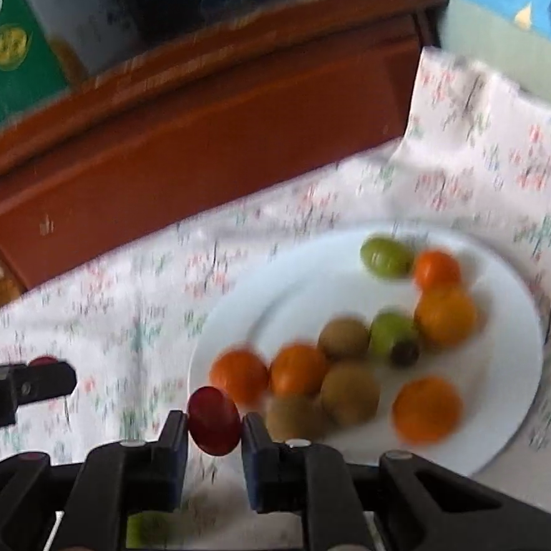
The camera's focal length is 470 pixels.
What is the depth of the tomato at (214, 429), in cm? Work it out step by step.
Actual size ≈ 2.1 cm
Edge pixels: (211, 387), (217, 456)
Size in the image = √((217 − 211)² + (456 − 387)²) = 69 px
Distance from the camera = focal length × actual size ÷ size in the image = 470 × 2.1 ÷ 69 = 14.3 cm
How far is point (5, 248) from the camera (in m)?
0.420
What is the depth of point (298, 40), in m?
0.308
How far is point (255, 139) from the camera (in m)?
0.375
